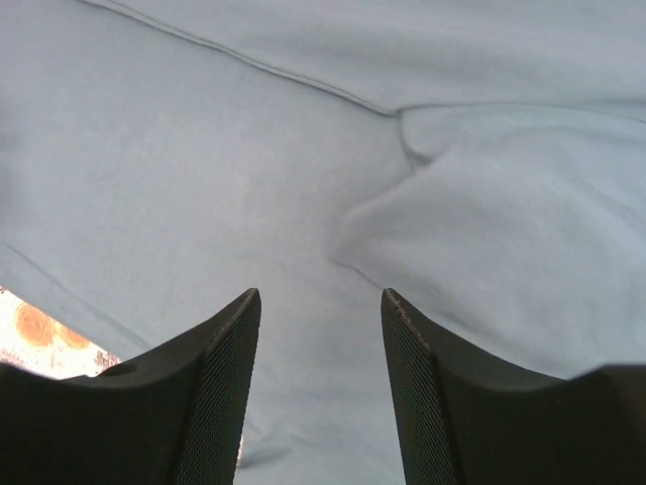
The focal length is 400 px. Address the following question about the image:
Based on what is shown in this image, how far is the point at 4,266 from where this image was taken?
0.317 m

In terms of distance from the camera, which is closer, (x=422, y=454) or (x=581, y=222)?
(x=422, y=454)

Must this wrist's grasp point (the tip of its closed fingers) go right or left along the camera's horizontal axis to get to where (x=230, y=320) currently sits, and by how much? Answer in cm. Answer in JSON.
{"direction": "left", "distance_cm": 2.4}

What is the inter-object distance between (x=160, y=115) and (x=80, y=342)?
19.3 centimetres

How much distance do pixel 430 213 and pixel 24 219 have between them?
0.991ft

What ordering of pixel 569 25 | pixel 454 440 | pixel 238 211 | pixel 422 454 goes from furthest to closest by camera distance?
pixel 238 211, pixel 569 25, pixel 422 454, pixel 454 440

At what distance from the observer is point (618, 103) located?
202 millimetres

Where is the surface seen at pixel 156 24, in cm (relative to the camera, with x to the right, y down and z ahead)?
(-10.4, -13.9, 24.5)

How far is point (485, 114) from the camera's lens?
0.709ft

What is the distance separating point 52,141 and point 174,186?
0.102 meters

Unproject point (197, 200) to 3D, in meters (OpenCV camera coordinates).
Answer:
(-0.085, -0.031, 0.266)

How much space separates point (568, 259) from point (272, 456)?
0.237 meters

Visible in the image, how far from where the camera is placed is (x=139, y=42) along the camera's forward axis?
0.829 ft

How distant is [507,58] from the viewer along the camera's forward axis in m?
0.208

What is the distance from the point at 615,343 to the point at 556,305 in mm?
38

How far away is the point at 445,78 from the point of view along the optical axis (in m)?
0.217

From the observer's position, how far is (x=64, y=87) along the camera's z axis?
0.892 feet

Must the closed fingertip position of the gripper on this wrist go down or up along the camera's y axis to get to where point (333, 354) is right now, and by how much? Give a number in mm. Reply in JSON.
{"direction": "down", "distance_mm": 52}

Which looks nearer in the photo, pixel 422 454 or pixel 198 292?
pixel 422 454

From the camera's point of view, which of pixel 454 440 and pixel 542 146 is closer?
pixel 454 440

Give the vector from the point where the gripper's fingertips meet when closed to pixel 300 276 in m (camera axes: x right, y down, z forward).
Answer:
(-0.014, 0.000, 0.111)

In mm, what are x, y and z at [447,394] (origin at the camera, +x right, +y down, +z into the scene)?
(21, 25, 68)

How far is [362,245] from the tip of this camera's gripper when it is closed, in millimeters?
103

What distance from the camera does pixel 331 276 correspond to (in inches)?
10.04

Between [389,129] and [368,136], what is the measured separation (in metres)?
0.012

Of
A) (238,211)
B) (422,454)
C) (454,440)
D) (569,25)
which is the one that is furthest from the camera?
(238,211)

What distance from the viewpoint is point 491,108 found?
215 millimetres
